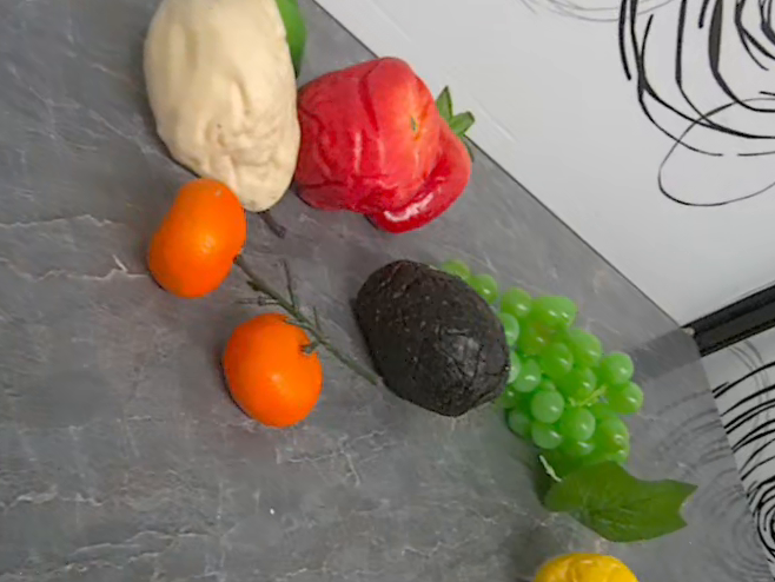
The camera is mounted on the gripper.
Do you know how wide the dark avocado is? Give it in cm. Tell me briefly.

About 6.2 centimeters across.

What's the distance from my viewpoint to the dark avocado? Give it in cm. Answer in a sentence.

Its depth is about 36.8 centimeters.

